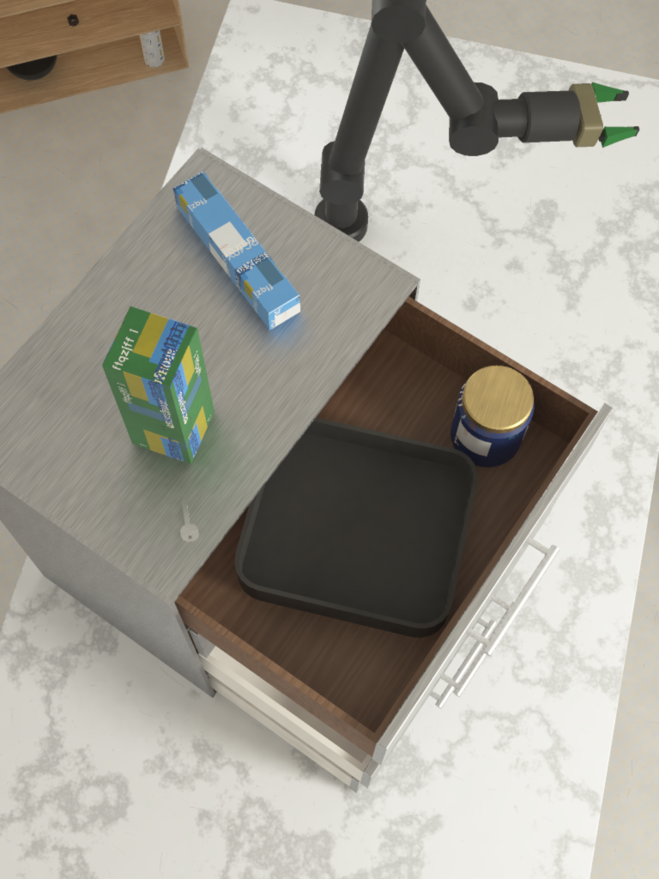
Measured from the camera, the tray at <360, 529> is 1.41 m away.
The camera depth at the key at <188, 527> is 1.28 m.
Of the jar at <492, 415> and the box at <160, 384>, nearest the camera position is the box.
From the camera's viewpoint, the closer of the point at <281, 185> and the point at <448, 98> is the point at <448, 98>.
In this image, the depth of the point at <373, 17> is roughly 1.53 m.
Between the point at <617, 735> and the point at <267, 690>, the greater distance from the camera belongs to the point at <617, 735>.
Weighing the point at <403, 483> against the point at <459, 669> for camera distance, the nearer is the point at <403, 483>.
